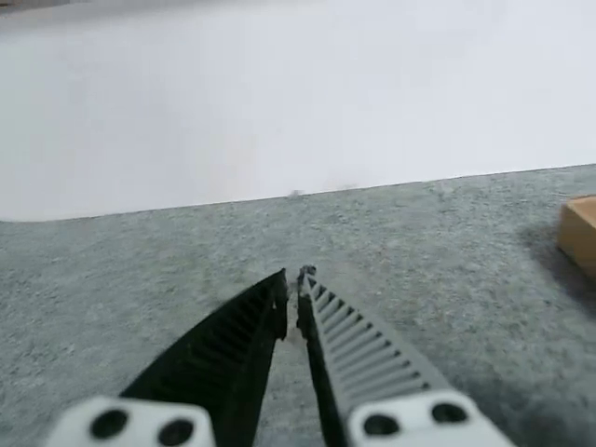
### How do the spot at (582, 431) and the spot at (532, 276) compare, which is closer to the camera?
The spot at (582, 431).

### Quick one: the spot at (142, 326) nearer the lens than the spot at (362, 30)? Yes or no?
Yes.

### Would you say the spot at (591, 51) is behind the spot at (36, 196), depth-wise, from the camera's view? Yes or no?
No.

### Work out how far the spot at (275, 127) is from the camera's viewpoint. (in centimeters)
44.6 centimetres.

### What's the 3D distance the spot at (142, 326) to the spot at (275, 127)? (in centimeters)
23.9 centimetres.

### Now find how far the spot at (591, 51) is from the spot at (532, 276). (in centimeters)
24.2 centimetres.

